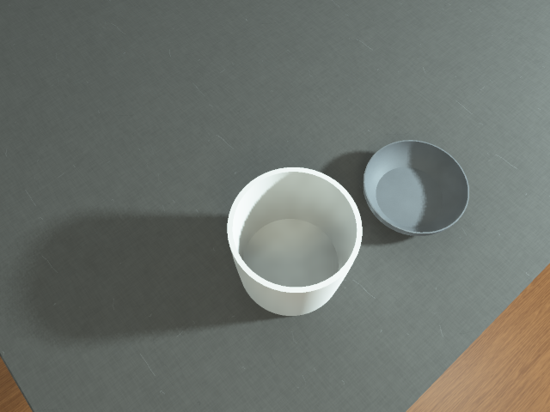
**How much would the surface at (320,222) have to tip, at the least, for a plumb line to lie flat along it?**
3 degrees.

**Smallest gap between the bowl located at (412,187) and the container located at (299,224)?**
42 mm.

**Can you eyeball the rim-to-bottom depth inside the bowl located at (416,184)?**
27 mm.

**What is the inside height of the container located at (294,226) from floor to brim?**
99 mm.

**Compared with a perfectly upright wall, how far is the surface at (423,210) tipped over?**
90 degrees.

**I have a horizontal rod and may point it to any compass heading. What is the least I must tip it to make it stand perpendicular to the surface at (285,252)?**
90 degrees.

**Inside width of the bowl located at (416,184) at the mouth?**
105 mm.

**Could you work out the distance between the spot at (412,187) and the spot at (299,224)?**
131 mm.

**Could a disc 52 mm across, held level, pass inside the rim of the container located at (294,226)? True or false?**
True.

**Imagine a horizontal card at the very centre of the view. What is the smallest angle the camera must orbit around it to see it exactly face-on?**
24 degrees.

